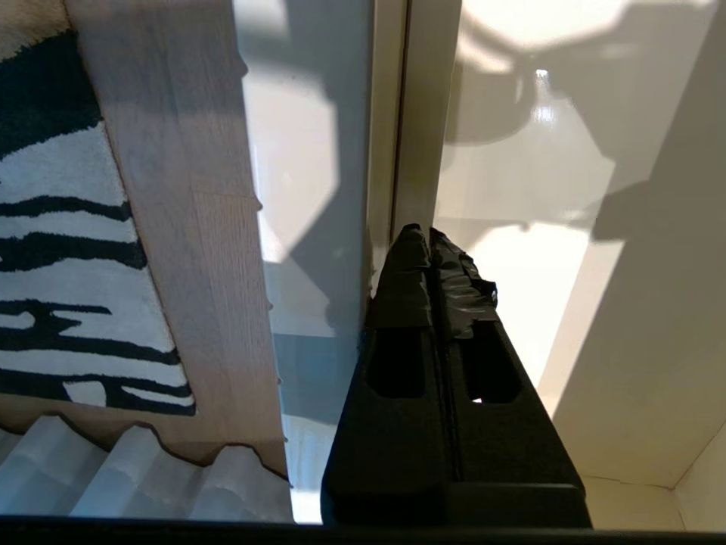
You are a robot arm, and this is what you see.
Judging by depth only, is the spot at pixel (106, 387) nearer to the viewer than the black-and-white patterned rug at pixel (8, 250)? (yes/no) No
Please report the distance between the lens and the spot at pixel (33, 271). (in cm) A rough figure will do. 68
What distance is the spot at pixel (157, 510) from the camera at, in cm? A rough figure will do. 82
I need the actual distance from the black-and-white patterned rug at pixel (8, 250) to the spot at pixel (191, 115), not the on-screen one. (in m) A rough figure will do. 0.35
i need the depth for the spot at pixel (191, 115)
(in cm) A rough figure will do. 52
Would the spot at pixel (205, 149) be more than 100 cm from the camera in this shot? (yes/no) No
